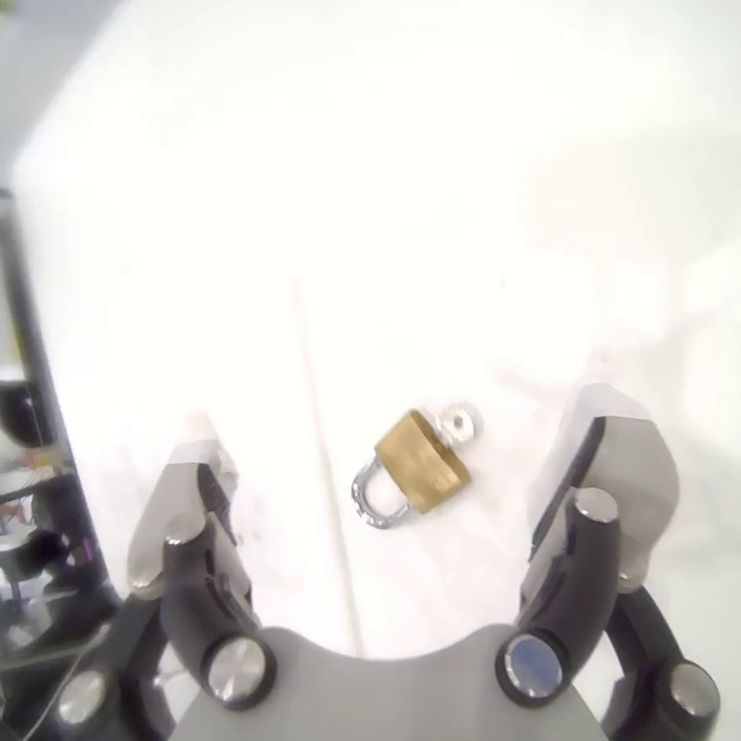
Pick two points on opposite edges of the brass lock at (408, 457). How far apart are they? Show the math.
Actual span ≈ 4.3 cm
Edge pixels: (388, 432), (443, 501)
Span in the image = √((443 − 388)² + (501 − 432)²) = 88 px
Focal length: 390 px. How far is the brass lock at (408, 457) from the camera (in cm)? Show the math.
Depth = focal length × actual span / span in the image = 390 × 4.3 / 88 = 19.1 cm
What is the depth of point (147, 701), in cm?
7.0
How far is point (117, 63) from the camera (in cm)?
27.5
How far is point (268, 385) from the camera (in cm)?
25.7
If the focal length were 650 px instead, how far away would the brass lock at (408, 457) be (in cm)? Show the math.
Depth = focal length × actual span / span in the image = 650 × 4.3 / 88 = 31.8 cm
